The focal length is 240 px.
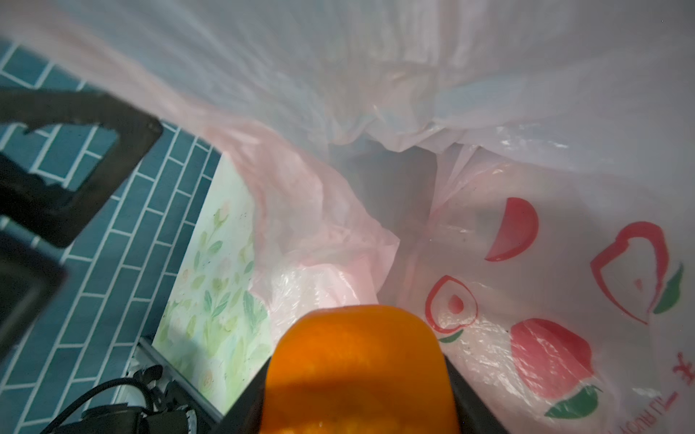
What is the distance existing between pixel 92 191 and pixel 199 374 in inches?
17.32

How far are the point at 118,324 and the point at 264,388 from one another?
0.684 metres

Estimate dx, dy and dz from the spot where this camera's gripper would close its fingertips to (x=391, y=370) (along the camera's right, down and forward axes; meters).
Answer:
(0.012, -0.012, -0.025)

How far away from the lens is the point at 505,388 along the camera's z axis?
19.4 cm

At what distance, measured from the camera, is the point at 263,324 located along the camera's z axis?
36.4 centimetres

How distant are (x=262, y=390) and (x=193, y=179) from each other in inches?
27.92

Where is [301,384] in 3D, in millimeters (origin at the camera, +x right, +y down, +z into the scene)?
(-15, 41, 69)

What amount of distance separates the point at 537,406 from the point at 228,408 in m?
0.219

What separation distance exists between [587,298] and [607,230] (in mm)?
52

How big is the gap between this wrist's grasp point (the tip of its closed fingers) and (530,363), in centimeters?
17.6

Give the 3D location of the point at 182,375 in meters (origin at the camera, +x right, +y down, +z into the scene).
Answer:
(-0.307, 0.249, 0.439)

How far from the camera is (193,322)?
468 millimetres

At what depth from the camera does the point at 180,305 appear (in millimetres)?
516

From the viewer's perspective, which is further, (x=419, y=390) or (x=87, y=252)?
(x=87, y=252)

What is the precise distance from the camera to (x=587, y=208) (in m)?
0.199

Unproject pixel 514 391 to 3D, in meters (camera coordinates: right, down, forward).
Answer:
(0.126, 0.119, 0.190)

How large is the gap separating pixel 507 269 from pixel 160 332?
0.660m

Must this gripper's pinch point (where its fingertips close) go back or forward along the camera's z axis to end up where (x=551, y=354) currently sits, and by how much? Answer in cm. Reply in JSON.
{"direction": "forward", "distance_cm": 9.1}

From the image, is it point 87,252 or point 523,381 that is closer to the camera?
point 523,381

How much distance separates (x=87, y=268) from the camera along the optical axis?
497 mm

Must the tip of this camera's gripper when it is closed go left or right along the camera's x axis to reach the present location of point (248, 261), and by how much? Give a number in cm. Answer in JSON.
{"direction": "left", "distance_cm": 18.4}

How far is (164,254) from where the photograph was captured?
1.970 ft

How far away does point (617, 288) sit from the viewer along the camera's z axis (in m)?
0.177

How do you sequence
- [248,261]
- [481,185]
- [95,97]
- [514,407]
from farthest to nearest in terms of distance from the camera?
[248,261]
[481,185]
[514,407]
[95,97]

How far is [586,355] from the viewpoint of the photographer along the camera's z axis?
0.575 ft

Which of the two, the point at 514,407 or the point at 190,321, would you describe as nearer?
the point at 514,407

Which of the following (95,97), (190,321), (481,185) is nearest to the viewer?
(95,97)
